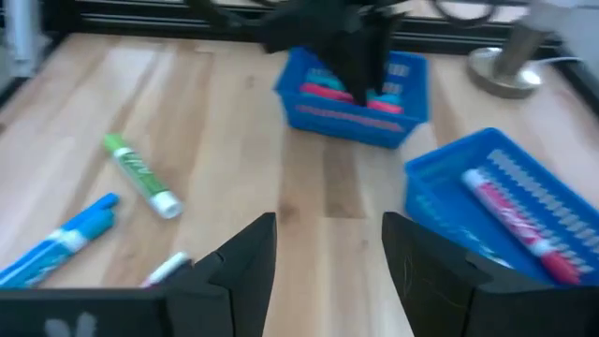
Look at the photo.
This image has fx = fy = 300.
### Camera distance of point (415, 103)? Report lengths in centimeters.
about 32.7cm

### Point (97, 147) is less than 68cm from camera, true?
yes

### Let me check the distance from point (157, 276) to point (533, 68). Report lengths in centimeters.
about 52.6cm

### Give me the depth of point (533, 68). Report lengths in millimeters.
about 423mm

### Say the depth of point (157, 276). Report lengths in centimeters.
about 23.2cm

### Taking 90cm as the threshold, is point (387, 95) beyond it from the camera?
no

